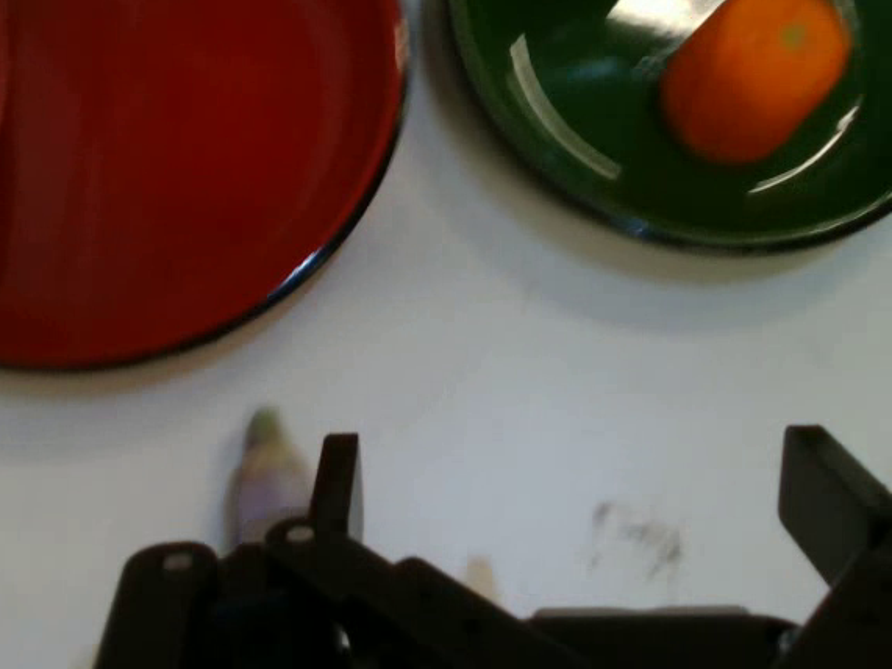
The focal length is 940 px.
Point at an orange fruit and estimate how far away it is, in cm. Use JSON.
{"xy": [750, 66], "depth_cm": 37.2}
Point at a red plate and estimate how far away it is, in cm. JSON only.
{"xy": [172, 152], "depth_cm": 38.7}
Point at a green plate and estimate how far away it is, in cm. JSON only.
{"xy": [547, 93], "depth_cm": 40.8}
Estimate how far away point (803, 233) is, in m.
0.37
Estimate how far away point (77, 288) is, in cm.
36.4
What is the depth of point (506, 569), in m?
0.35
